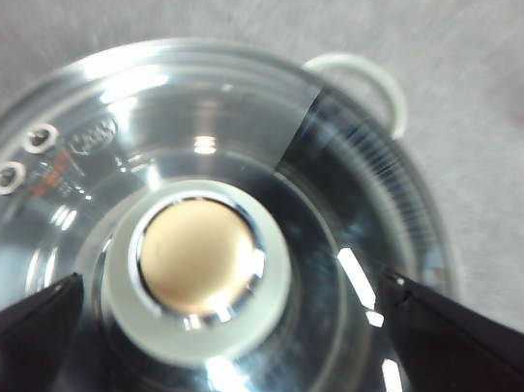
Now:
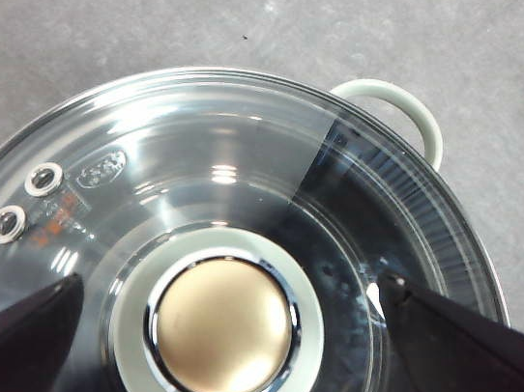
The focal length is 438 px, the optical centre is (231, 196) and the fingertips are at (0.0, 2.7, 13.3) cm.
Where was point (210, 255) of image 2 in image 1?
[187, 196]
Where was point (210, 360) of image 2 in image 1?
[187, 281]
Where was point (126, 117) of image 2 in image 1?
[116, 86]
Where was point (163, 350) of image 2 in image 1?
[147, 274]
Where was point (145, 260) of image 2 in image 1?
[132, 208]
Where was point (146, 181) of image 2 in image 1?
[136, 149]
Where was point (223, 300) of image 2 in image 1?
[198, 233]
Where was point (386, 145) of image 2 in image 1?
[364, 121]
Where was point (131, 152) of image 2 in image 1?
[120, 120]
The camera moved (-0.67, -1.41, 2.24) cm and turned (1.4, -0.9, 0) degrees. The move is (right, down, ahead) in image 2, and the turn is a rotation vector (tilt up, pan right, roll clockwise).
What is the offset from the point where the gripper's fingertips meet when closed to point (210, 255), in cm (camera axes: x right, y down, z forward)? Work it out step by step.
Match in image 1: (187, 196)
Lens distortion: small
Corrected for the turn = (187, 196) rotated by (-1.4, 0.9, 0) degrees = (194, 207)
Shift in y = 207 − 255 = -48 px
Pixels from centre = 207 − 196 = 11 px
Depth = (focal length × move down − pixels from centre × move ahead) ÷ shift = (438 × (-1.41) − 11 × 2.24) ÷ (-48) = (-617.58 − 24.64) ÷ (-48) = -642.22 ÷ (-48) = 13.4 cm
Right of the camera = (x − centre x) × depth ÷ focal length = (210 − 231) × 13.4 ÷ 438 = -0.6 cm
Down from the camera = (y − centre y) × depth ÷ focal length = (255 − 196) × 13.4 ÷ 438 = 1.8 cm
From the fingertips = (right, down, depth) − fingertips = (-0.6, 1.8, 13.4) − (0.0, 2.7, 13.3) = (-0.6, -0.9, 0.1) cm
Would closing now pinch that exact spot? yes
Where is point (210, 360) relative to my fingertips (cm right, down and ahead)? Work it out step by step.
Match in image 1: (187, 281)
Lens distortion: small
Corrected for the turn = (187, 281) rotated by (-1.4, 0.9, 0) degrees = (194, 292)
Shift in y = 292 − 360 = -68 px
Pixels from centre = 292 − 196 = 96 px
Depth = (focal length × move down − pixels from centre × move ahead) ÷ shift = (438 × (-1.41) − 96 × 2.24) ÷ (-68) = (-617.58 − 215.04) ÷ (-68) = -832.62 ÷ (-68) = 12.2 cm
Right of the camera = (x − centre x) × depth ÷ focal length = (210 − 231) × 12.2 ÷ 438 = -0.6 cm
Down from the camera = (y − centre y) × depth ÷ focal length = (360 − 196) × 12.2 ÷ 438 = 4.6 cm
From the fingertips = (right, down, depth) − fingertips = (-0.6, 4.6, 12.2) − (0.0, 2.7, 13.3) = (-0.6, 1.9, -1.1) cm
Would closing now pinch that exact spot? maybe
